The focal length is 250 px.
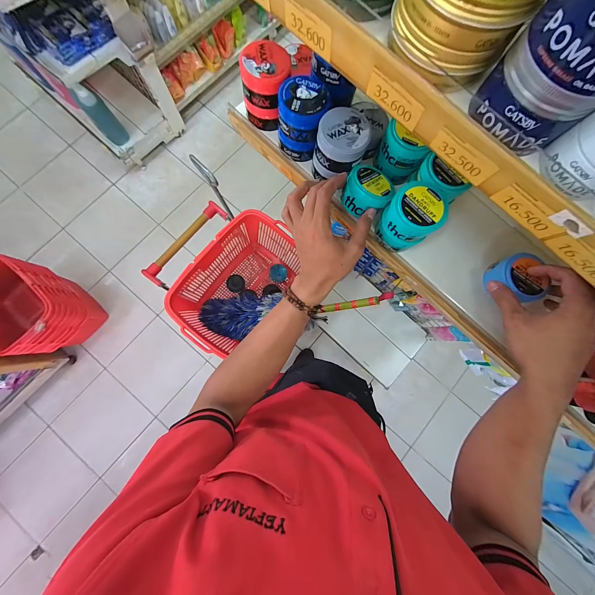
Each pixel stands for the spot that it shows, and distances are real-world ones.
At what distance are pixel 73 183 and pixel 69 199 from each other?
0.376 feet

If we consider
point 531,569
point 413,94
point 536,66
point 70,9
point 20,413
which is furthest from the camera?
point 20,413

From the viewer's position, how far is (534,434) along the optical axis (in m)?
0.303

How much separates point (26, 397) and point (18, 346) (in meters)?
0.574

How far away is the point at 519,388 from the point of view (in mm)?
312

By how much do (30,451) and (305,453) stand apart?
2.082 meters

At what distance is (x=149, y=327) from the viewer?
1.585 metres

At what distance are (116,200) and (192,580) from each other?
6.729 ft

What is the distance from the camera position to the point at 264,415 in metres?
0.429

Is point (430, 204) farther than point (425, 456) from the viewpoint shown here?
No

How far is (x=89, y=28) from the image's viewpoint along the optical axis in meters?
1.086

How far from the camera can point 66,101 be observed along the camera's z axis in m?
1.534

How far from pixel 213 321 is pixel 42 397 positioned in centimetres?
149.1

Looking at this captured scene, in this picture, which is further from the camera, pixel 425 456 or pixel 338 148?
pixel 425 456

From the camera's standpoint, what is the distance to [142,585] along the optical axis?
170 mm

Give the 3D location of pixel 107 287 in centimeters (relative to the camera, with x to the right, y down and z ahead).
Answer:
(-120.2, -6.0, 158.0)

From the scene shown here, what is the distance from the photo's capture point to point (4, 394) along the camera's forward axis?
1318 mm

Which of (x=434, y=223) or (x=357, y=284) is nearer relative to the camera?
(x=434, y=223)

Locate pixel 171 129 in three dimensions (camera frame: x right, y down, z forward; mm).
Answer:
(-848, -1132, 1682)

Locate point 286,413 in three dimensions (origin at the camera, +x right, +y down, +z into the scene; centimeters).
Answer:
(-1.9, 19.8, 42.6)

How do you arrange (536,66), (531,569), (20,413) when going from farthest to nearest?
(20,413)
(531,569)
(536,66)

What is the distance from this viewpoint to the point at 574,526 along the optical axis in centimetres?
120.8

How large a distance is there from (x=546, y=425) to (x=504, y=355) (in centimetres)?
8.9
